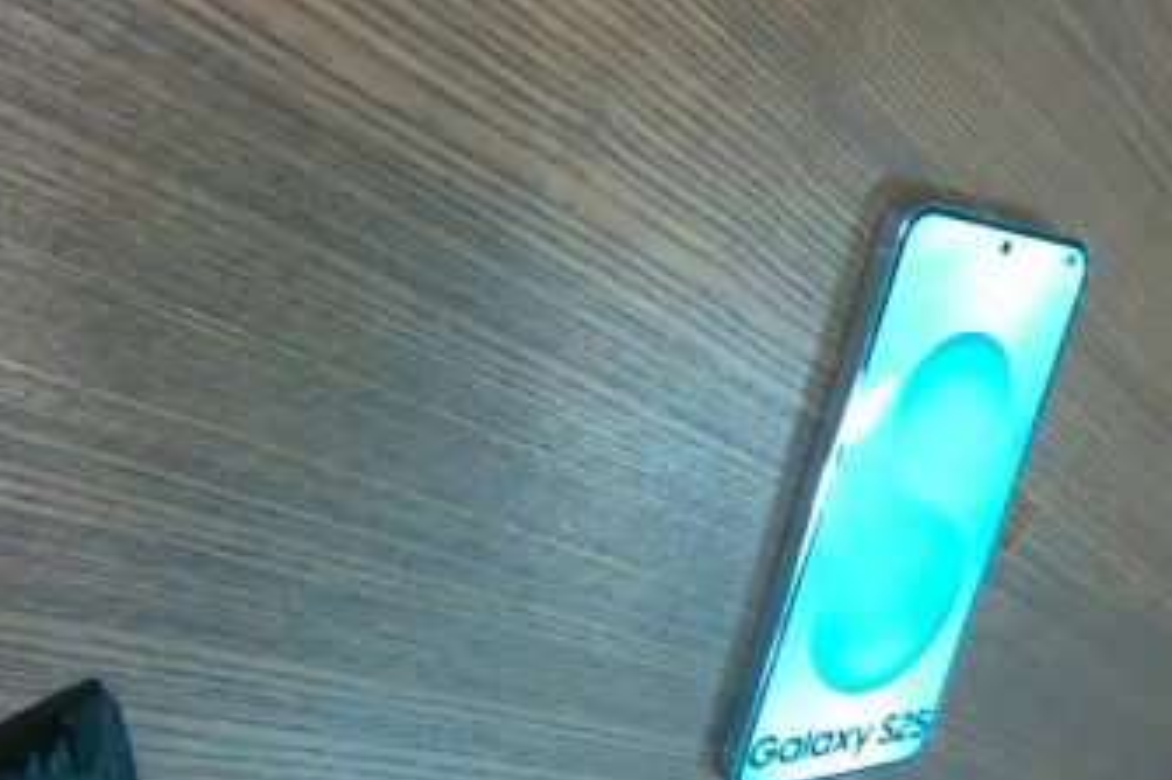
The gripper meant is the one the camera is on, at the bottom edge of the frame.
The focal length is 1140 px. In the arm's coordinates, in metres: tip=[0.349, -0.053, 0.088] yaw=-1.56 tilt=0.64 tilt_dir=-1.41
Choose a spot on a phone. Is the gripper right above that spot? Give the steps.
Phone: pixel (970, 292)
Where the gripper would land: (285, 367)
Error right in the picture ~ 0.149 m
Error up in the picture ~ -0.013 m, ignoring height (the point only appears above the landing spot because of the viewpoint)
Picture right, in the arm's axes = (cos(yaw), sin(yaw)) = (cos(-1.56), sin(-1.56)) = (0.011, -1.000)
Picture up, in the arm's axes = (-sin(yaw), cos(yaw)) = (1.000, 0.011)
Move = error right * picture right + error up * picture up = 0.149 * (0.011, -1.000) + (-0.013) * (1.000, 0.011) = (-0.011, -0.149) m
Target = tip + move = (0.349, -0.053) + (-0.011, -0.149) = (0.338, -0.202) m
Length of the move = sqrt((-0.011)**2 + (-0.149)**2) = 0.149 m
Lined up (within 0.02 m)? 0.149 >= 0.02, so no
